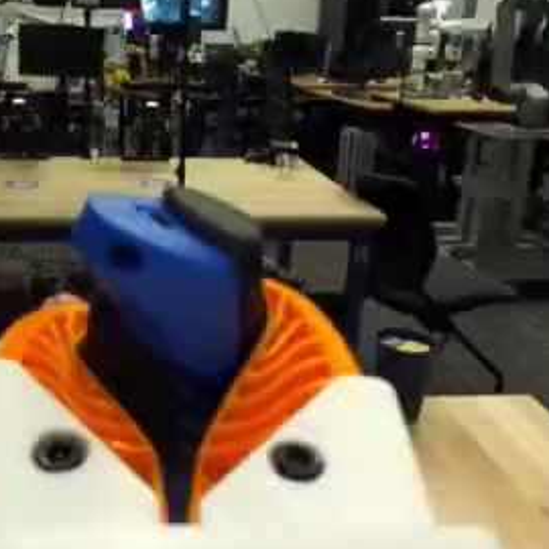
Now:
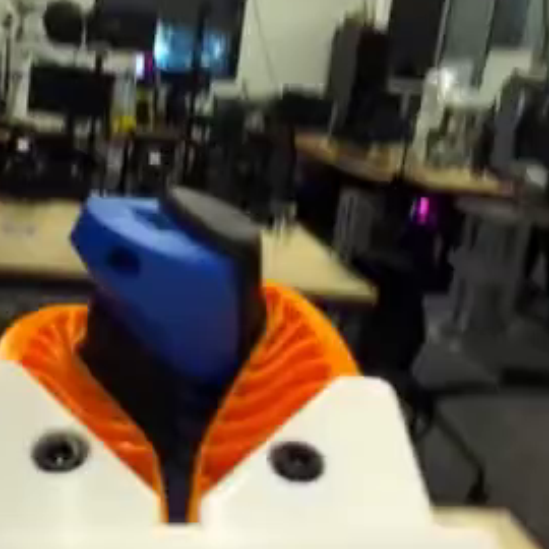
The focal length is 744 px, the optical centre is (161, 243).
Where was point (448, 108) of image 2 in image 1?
[443, 34]
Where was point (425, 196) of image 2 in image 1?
[426, 123]
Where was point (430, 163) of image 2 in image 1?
[428, 90]
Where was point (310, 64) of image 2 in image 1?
[300, 3]
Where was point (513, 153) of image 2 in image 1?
[512, 73]
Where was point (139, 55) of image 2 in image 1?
[126, 10]
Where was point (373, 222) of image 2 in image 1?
[376, 151]
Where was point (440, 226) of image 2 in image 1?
[443, 150]
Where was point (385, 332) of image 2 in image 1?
[395, 256]
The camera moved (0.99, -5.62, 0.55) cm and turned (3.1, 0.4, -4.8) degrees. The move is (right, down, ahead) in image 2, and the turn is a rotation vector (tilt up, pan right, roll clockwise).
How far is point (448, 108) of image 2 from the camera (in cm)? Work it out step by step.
In image 1: (443, 34)
Lens distortion: small
Without the rotation = (443, 34) rotated by (-3.1, -0.4, 4.8) degrees = (448, 101)
Disparity in y = 101 - 108 = -7 px, too small to triangulate
Depth ≈ 515.1 cm
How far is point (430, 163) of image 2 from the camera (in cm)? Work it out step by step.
In image 1: (428, 90)
Lens distortion: small
Without the rotation = (428, 90) rotated by (-3.1, -0.4, 4.8) degrees = (430, 154)
Disparity in y = 154 - 163 = -9 px, too small to triangulate
Depth ≈ 497.9 cm
